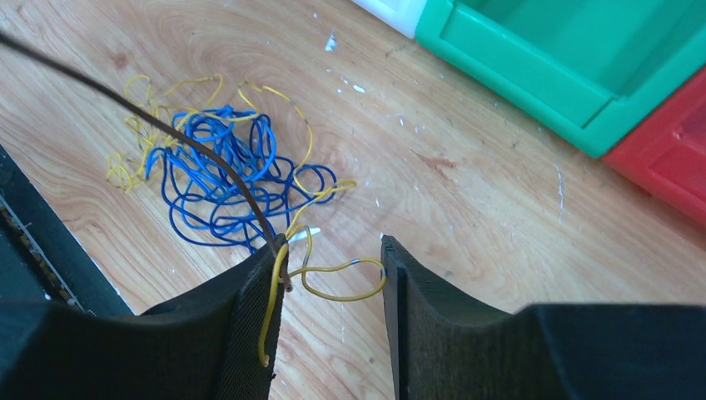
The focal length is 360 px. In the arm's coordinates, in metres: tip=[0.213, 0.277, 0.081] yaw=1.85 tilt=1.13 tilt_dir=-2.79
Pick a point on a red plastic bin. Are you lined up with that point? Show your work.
Red plastic bin: pixel (658, 156)
Spot straight below the gripper: (359, 259)
Offset right in the image ≈ 0.144 m
Offset up in the image ≈ 0.040 m
Image right, in the arm's axes = (cos(yaw), sin(yaw)) = (cos(1.85), sin(1.85)) = (-0.276, 0.961)
Image up, in the arm's axes = (-sin(yaw), cos(yaw)) = (-0.961, -0.276)
Move = offset right × image right + offset up × image up = 0.144 × (-0.276, 0.961) + 0.040 × (-0.961, -0.276) = (-0.078, 0.127) m
Target = tip + move = (0.213, 0.277) + (-0.078, 0.127) = (0.135, 0.404) m
Length of the move = √((-0.078)² + 0.127²) = 0.149 m
Lined up (within 0.02 m)? 0.149 ≥ 0.02, so no
